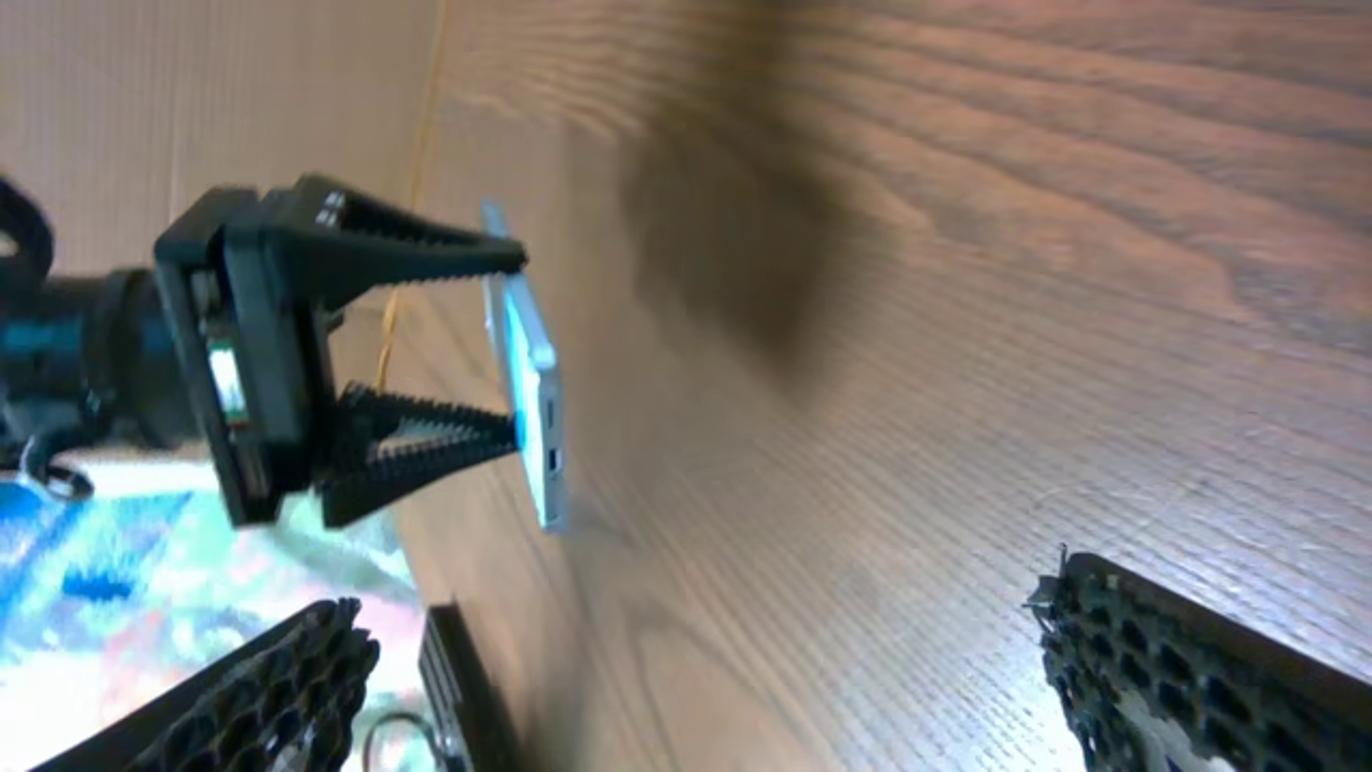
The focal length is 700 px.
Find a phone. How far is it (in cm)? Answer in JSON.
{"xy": [522, 344], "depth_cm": 21.1}
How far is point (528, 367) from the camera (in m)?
0.20
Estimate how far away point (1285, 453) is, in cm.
14.0
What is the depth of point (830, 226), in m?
0.25
